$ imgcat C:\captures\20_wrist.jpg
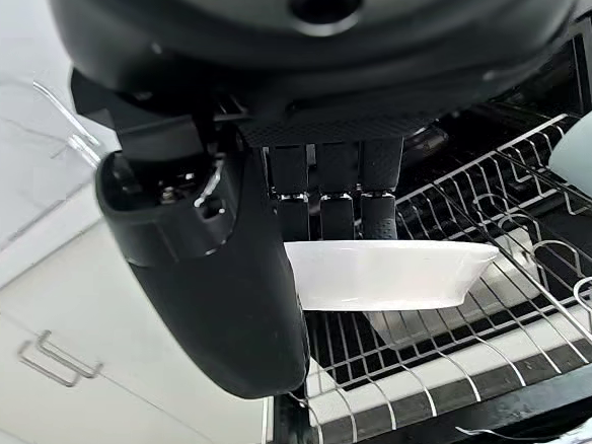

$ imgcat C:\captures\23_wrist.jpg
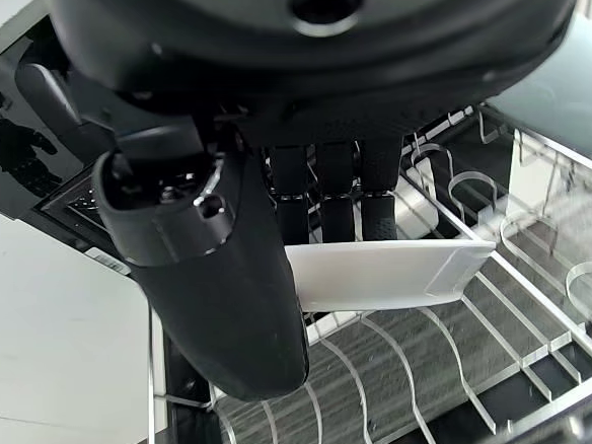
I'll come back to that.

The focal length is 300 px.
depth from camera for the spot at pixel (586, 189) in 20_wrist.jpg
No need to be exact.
Its depth is about 260 mm.

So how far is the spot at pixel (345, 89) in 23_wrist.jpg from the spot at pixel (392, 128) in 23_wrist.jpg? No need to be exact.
The distance is about 29 mm.

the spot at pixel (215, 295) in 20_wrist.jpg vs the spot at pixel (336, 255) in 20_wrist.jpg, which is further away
Probably the spot at pixel (336, 255) in 20_wrist.jpg.

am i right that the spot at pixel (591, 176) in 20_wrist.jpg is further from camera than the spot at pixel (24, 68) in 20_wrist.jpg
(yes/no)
No.

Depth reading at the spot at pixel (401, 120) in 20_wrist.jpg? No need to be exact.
The spot at pixel (401, 120) in 20_wrist.jpg sits about 72 mm away.

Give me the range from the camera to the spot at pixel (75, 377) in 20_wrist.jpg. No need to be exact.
559 mm from the camera.

